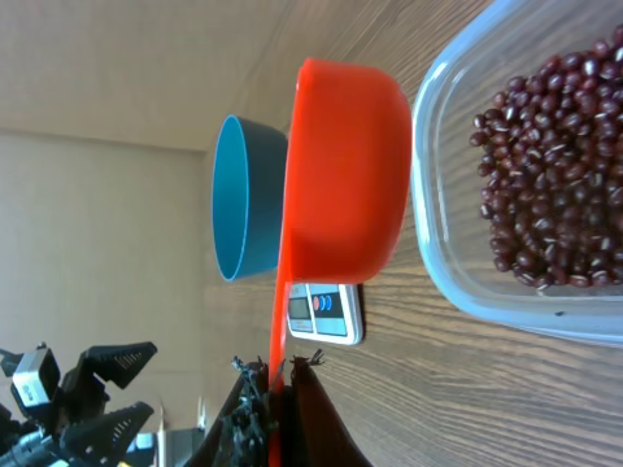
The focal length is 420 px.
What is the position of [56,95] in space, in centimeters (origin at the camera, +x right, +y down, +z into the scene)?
(-51.0, -27.6, 81.0)

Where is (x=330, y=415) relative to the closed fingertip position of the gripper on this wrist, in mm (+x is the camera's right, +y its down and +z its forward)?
(8, -5, -26)

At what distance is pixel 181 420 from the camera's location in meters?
1.13

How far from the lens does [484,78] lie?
181 mm

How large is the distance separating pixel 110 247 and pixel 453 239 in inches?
42.50

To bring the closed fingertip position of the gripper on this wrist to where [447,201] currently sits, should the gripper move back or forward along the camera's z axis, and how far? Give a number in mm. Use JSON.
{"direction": "forward", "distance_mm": 97}

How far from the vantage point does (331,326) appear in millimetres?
400

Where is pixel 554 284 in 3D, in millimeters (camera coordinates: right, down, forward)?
(93, 20, 165)

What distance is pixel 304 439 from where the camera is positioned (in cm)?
6.2

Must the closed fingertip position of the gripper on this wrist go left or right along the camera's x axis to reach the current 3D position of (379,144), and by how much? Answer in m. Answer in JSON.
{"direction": "right", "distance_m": 0.020}

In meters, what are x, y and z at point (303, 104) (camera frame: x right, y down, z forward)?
(-0.002, -0.028, 0.092)

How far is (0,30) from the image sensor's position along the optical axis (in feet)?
2.00

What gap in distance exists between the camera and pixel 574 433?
0.20 meters

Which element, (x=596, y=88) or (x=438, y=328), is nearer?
(x=596, y=88)

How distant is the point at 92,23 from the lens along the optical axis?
1.956 feet

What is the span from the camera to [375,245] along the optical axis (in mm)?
97

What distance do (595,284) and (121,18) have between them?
0.66 meters

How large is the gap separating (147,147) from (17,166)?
316 millimetres

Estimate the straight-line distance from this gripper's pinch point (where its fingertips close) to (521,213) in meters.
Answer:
0.14

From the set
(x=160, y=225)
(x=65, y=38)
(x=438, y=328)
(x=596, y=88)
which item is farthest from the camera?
(x=160, y=225)

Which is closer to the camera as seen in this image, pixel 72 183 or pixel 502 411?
pixel 502 411

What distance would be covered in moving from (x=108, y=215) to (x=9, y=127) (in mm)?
305

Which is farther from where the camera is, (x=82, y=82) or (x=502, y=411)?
(x=82, y=82)

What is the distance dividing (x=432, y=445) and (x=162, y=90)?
76.0 centimetres

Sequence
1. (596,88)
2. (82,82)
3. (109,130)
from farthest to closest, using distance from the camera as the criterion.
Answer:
(109,130)
(82,82)
(596,88)

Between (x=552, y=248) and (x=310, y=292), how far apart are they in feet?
0.95

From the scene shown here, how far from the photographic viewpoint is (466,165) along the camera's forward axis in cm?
19.6
